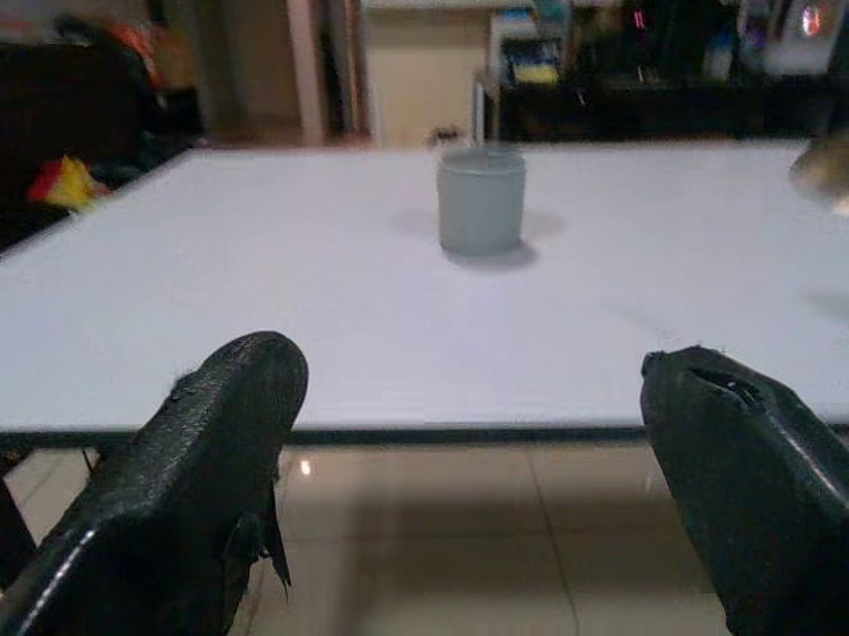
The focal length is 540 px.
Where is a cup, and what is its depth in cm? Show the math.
Pixel: (480, 202)
Endpoints: (438, 200), (524, 200)
Span in pixels = 524 - 438 = 86 px
Real span: about 7.3 cm
Depth = focal length * real span / span in pixels = 540 * 7.3 / 86 = 45.8 cm
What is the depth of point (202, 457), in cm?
6.4
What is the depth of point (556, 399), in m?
0.289
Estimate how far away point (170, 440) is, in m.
0.065
